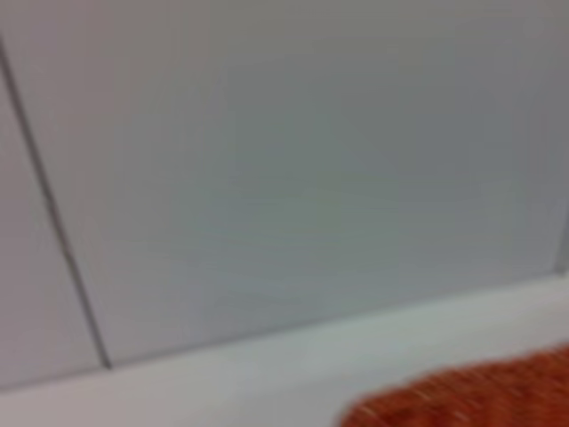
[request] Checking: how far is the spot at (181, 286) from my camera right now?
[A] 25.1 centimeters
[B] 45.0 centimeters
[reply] B
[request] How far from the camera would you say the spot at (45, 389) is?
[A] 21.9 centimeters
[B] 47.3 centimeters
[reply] B
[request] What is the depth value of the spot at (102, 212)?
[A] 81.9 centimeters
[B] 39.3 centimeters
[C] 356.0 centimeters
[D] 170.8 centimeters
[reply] B
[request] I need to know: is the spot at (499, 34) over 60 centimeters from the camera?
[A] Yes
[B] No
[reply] B
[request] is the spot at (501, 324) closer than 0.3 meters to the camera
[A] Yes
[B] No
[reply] B
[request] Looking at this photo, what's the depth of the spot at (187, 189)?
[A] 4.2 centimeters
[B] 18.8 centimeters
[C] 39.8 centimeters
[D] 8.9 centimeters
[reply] C
